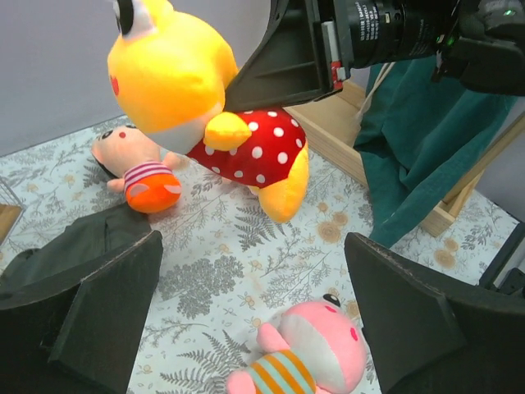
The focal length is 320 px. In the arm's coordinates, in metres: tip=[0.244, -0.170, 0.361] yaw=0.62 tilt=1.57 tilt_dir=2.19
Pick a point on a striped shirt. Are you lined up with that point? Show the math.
Striped shirt: pixel (280, 373)
Spot straight below the gripper: (209, 381)
Gap right in the image ≈ 0.077 m
Gap up in the image ≈ 0.000 m
Image right, in the arm's axes = (cos(yaw), sin(yaw)) = (cos(0.62), sin(0.62)) = (0.814, 0.581)
Image up, in the arm's axes = (-sin(yaw), cos(yaw)) = (-0.581, 0.814)
Move = gap right × image right + gap up × image up = 0.077 × (0.814, 0.581) + 0.000 × (-0.581, 0.814) = (0.063, 0.045) m
New position = tip + move = (0.244, -0.170) + (0.063, 0.045) = (0.307, -0.125) m
Distance to move = √(0.063² + 0.045²) = 0.077 m
Lined up (within 0.02 m)? 0.077 ≥ 0.02, so no
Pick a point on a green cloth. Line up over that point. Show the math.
Green cloth: pixel (441, 141)
Spot straight below the gripper: (209, 381)
Gap right in the image ≈ 0.296 m
Gap up in the image ≈ 0.281 m
Image right, in the arm's axes = (cos(yaw), sin(yaw)) = (cos(0.62), sin(0.62)) = (0.814, 0.581)
Image up, in the arm's axes = (-sin(yaw), cos(yaw)) = (-0.581, 0.814)
Move = gap right × image right + gap up × image up = 0.296 × (0.814, 0.581) + 0.281 × (-0.581, 0.814) = (0.078, 0.401) m
New position = tip + move = (0.244, -0.170) + (0.078, 0.401) = (0.322, 0.231) m
Distance to move = √(0.078² + 0.401²) = 0.409 m
Already lined up (within 0.02 m)? 0.409 ≥ 0.02, so no
